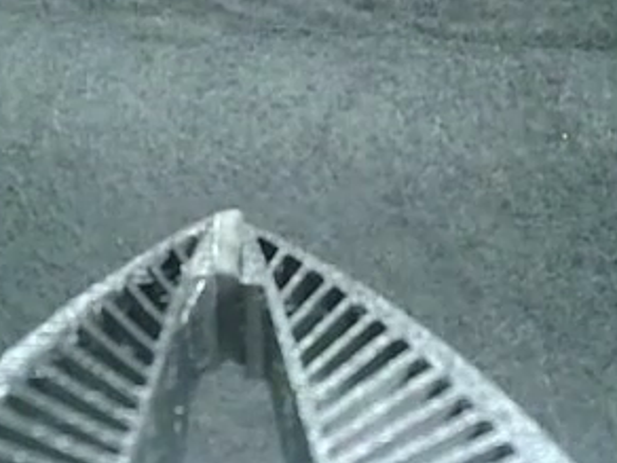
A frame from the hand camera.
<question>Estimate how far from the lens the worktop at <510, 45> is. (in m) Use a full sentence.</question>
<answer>The camera sees the worktop at <510, 45> at a depth of 0.193 m.</answer>
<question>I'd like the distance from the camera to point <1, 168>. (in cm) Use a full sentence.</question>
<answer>The range from the camera to point <1, 168> is 17.6 cm.</answer>
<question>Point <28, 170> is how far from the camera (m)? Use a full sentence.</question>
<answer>The camera sees point <28, 170> at a depth of 0.177 m.</answer>
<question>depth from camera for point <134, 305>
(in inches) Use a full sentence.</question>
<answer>The range from the camera to point <134, 305> is 4.4 in.</answer>
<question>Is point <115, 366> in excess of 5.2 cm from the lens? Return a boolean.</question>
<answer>True</answer>
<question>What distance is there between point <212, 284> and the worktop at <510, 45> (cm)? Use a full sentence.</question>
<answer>The real-world distance between point <212, 284> and the worktop at <510, 45> is approximately 10.0 cm.</answer>
